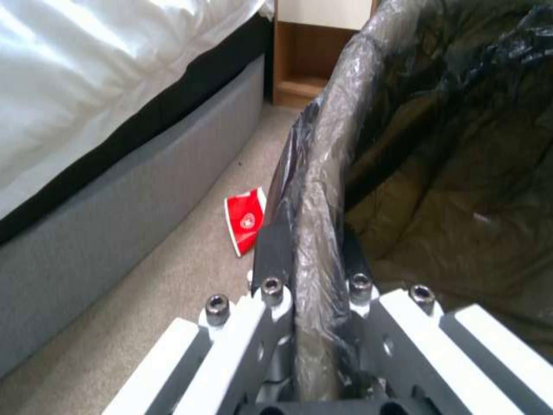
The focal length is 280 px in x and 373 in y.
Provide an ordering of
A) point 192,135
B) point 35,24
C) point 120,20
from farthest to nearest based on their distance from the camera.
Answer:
1. point 192,135
2. point 120,20
3. point 35,24

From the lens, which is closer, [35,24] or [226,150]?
[35,24]

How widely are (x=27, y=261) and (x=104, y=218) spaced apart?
0.379 feet

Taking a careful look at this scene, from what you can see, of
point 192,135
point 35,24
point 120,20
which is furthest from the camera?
point 192,135

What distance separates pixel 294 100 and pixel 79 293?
1.04 m

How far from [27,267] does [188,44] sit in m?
0.39

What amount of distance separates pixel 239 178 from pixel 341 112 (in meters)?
0.73

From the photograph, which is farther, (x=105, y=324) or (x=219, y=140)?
(x=219, y=140)

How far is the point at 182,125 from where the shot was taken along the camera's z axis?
0.63 meters

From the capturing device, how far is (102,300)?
53.4 cm

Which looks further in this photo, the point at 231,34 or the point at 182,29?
the point at 231,34

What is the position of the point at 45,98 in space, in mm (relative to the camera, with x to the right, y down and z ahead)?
(-267, -97, 322)

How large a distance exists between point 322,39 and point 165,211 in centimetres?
111.9

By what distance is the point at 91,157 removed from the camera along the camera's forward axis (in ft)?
1.46

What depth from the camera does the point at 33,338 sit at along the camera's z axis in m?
0.44

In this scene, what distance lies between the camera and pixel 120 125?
483 millimetres

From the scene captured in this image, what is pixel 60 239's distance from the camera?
0.43 m

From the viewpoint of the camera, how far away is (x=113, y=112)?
424mm

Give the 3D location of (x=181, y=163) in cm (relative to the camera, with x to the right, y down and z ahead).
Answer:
(-21.5, -7.8, 63.7)

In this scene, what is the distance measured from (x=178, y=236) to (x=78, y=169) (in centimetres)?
26.3

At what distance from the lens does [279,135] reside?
1092mm

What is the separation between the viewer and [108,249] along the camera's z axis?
0.52m

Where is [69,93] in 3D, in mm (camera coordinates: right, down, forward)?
(-259, -109, 348)
